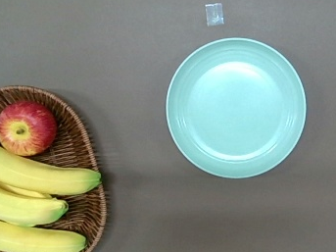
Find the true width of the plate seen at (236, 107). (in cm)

19.9 cm.

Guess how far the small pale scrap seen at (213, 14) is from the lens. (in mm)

545 mm.

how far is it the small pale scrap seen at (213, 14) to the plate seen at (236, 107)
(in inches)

5.4 in.

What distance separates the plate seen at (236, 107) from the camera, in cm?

55.5 cm.

